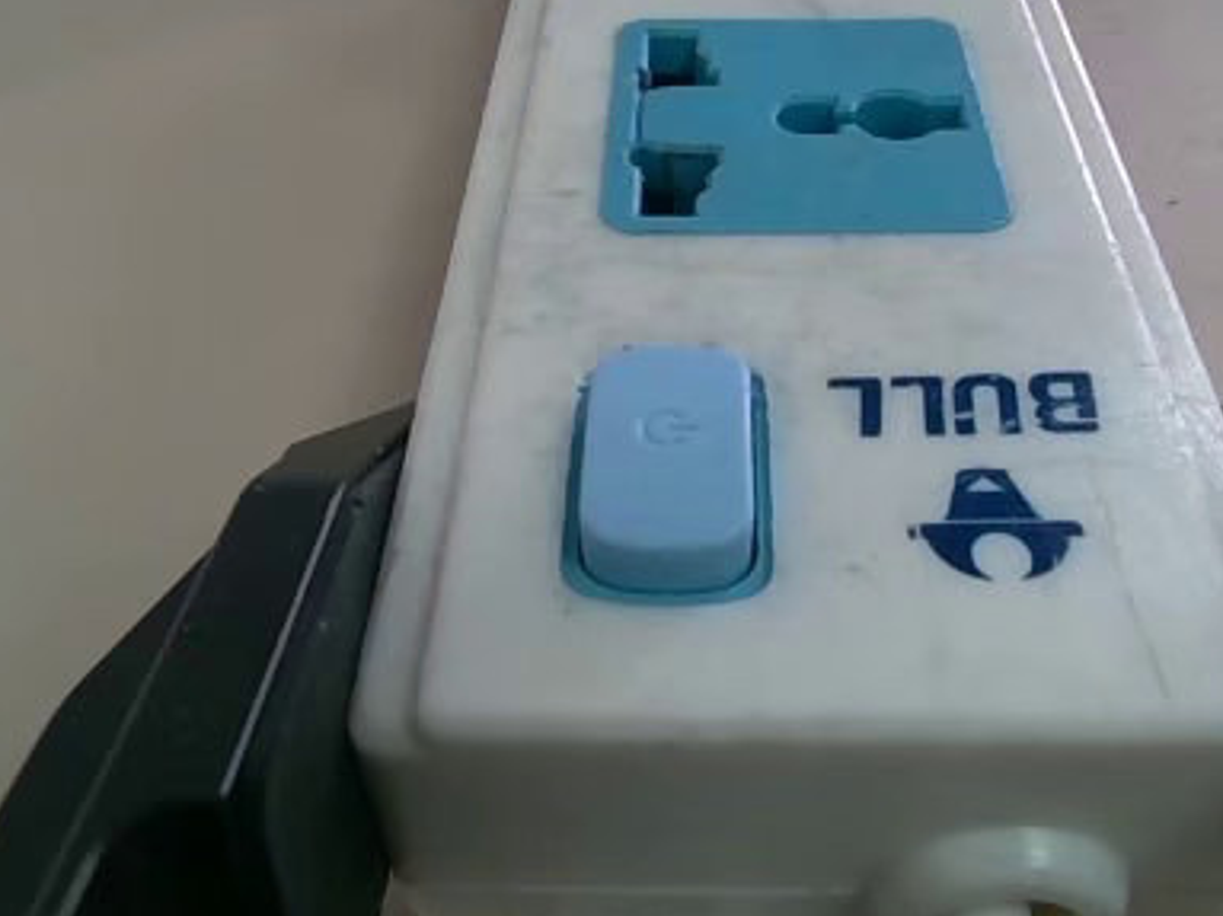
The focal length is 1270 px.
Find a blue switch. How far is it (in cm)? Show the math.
Pixel: (668, 483)
Edge pixels: (573, 470), (764, 470)
Size in pixels = 764 - 573 = 191 px
True size: about 1.2 cm
Depth = focal length * true size / size in pixels = 1270 * 1.2 / 191 = 8.0 cm
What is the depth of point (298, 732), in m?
0.07
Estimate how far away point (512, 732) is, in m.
0.07
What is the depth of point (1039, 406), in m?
0.09
